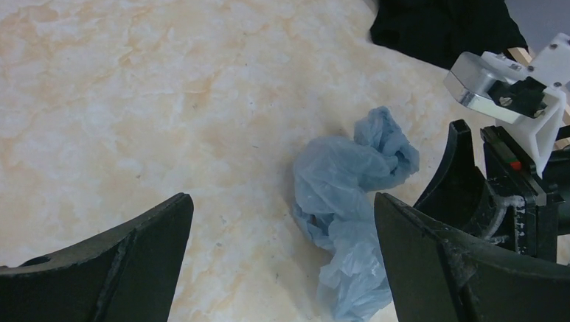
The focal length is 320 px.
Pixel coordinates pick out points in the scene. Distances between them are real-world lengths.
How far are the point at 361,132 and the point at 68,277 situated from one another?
317mm

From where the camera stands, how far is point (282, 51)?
0.42 m

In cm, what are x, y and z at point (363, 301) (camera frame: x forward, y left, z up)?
(29.0, -7.2, -12.8)

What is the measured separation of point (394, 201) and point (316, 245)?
0.742 feet

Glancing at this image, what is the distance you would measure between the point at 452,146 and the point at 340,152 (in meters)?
0.10

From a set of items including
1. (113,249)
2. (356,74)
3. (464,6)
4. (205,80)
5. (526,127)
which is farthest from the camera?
(464,6)

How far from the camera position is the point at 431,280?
92mm

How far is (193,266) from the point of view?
31.4 cm

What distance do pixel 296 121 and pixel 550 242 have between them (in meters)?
0.27

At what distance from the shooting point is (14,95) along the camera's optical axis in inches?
12.64

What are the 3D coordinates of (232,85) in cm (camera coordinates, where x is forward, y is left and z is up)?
(38.8, 6.4, 9.3)

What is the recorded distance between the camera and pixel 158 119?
351 mm

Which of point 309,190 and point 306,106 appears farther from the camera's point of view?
point 306,106

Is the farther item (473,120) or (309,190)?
(473,120)

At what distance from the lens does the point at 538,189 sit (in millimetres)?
178

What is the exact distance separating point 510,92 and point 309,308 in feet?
0.87

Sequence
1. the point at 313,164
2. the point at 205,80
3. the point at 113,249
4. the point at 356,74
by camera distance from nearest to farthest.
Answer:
1. the point at 113,249
2. the point at 313,164
3. the point at 205,80
4. the point at 356,74

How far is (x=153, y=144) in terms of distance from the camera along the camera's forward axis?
1.119 ft

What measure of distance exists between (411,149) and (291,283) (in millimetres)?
185

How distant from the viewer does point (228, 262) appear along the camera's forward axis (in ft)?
1.06

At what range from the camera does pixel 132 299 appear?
0.09 meters

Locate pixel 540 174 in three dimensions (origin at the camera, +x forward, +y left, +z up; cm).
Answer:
(18.8, -15.2, -0.8)
